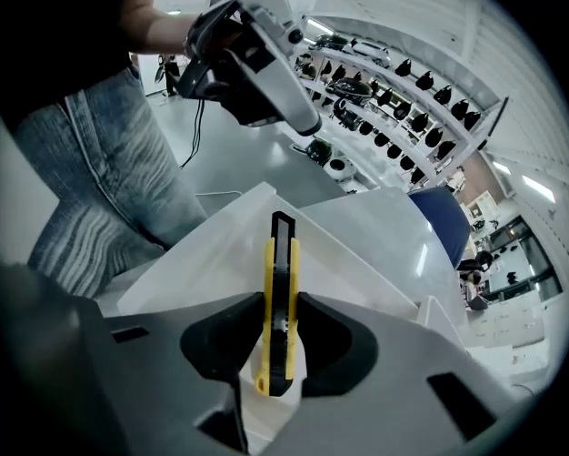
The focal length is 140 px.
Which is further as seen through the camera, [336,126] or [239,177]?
[336,126]

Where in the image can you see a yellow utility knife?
(281, 297)

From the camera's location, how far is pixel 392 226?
26.2cm

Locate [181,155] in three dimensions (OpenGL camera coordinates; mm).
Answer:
(-1218, 856, -1273)

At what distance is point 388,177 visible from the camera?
1.14 m

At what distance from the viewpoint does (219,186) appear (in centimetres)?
116.3

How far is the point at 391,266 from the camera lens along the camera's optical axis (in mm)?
214

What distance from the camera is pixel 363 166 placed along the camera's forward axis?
45.06 inches

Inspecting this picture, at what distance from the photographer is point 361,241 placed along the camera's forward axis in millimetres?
219

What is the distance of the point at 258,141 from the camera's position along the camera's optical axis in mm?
1583

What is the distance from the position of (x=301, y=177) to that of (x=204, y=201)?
3.251 feet

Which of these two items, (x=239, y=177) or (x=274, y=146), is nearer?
(x=239, y=177)

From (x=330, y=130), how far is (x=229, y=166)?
126.7cm

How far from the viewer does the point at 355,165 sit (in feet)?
4.92

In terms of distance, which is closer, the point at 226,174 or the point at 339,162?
the point at 226,174

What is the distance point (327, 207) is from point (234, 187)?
3.771ft

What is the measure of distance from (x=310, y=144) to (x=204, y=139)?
140.0 cm

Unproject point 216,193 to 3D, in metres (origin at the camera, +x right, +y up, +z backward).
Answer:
(-0.596, 0.303, -1.112)
